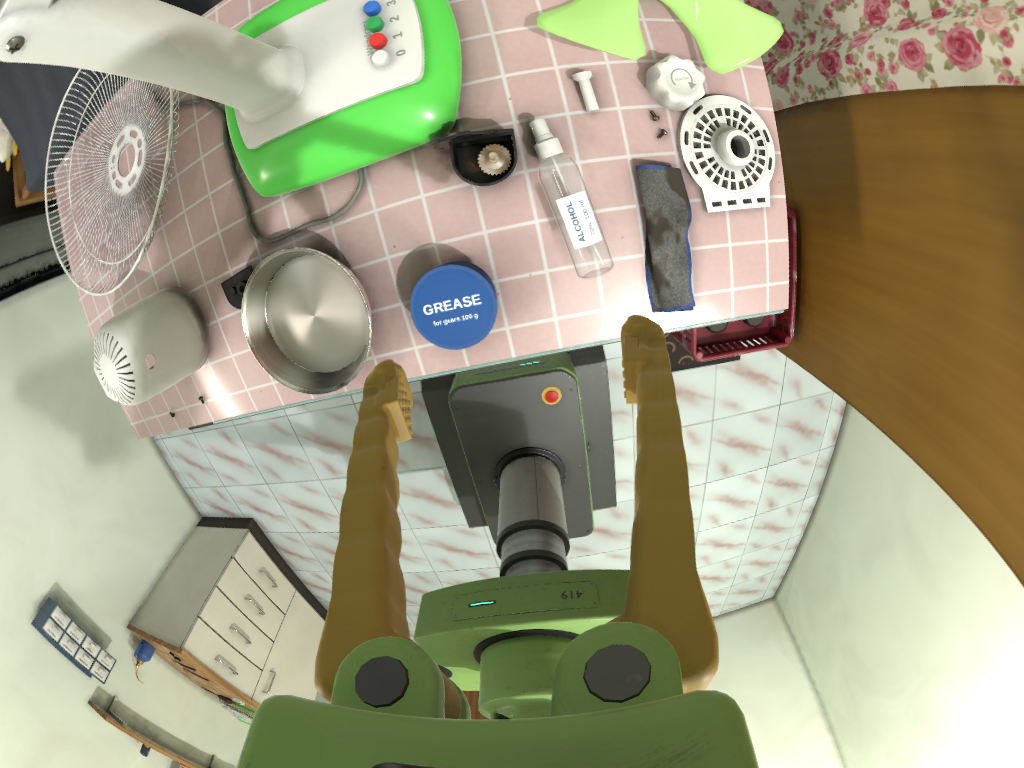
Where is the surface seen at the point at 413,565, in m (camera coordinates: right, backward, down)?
(-0.448, -1.593, 0.825)

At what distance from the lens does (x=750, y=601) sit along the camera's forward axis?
1.84 metres

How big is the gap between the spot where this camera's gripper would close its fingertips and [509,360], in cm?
22.2

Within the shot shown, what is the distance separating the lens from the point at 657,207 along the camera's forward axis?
0.31 m

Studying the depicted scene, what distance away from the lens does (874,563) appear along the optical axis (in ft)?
3.21

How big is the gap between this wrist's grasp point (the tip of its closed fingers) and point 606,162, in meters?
0.24

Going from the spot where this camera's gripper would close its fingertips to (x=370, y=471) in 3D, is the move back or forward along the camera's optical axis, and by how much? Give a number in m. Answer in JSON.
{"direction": "back", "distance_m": 0.071}

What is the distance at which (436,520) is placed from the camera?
1.45 meters

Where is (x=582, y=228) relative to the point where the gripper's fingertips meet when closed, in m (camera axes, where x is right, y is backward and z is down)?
(0.058, -0.126, -0.118)

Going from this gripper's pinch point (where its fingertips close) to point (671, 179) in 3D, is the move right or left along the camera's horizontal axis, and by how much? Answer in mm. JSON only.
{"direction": "right", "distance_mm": 145}

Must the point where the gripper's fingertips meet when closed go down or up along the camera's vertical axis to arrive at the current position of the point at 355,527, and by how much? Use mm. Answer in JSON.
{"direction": "down", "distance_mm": 44}

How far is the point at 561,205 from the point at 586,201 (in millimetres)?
21

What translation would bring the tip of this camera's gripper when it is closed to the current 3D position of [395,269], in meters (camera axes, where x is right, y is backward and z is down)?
(-0.112, -0.177, -0.100)

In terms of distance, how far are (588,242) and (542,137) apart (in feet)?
0.32

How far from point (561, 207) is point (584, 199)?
0.02 metres

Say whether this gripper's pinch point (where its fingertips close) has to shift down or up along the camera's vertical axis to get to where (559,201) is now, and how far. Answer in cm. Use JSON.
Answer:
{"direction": "up", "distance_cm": 14.0}

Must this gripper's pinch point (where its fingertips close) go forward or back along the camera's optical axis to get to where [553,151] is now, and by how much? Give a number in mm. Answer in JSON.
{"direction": "forward", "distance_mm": 104}

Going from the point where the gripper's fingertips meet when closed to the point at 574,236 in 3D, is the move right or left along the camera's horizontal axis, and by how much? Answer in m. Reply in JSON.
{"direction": "right", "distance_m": 0.052}

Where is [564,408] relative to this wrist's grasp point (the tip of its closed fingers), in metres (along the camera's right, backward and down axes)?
(0.129, -0.775, 0.071)

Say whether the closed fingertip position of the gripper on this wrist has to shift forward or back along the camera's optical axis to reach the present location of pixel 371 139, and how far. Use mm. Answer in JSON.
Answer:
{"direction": "forward", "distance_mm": 92}
